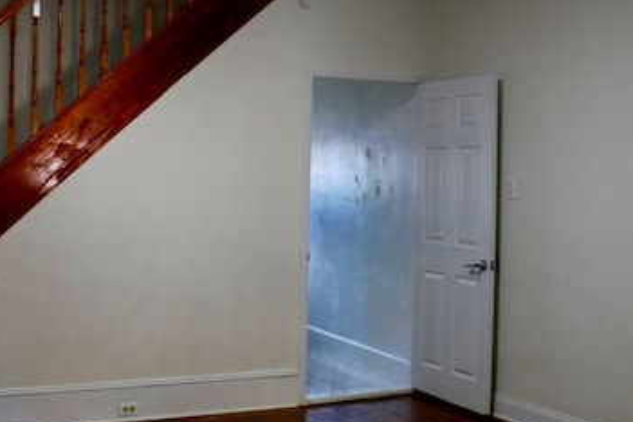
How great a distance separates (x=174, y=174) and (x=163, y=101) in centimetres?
43

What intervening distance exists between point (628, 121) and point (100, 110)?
285 centimetres

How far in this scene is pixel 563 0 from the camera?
487 centimetres

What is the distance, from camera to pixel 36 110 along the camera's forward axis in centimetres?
494

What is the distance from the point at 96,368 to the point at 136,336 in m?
0.28

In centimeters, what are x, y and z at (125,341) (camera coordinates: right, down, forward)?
(-110, 75, 519)

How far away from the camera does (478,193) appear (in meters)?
5.38

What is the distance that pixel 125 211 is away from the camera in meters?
5.17

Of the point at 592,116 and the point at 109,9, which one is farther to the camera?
the point at 109,9

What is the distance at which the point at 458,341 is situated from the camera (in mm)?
5563

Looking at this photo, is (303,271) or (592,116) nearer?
(592,116)

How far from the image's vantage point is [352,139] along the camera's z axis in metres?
6.81

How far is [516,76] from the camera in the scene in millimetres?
5241

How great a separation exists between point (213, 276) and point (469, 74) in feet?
6.69

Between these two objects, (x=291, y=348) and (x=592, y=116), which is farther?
(x=291, y=348)

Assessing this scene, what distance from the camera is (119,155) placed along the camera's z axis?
202 inches

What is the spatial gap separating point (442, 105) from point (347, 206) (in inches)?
59.3

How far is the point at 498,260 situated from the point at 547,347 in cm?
62

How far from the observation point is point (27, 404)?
4.94m

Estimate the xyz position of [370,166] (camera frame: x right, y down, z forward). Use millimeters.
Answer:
(398, -327, 6574)

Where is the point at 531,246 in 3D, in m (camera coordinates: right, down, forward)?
(1.23, 0.20, 5.14)
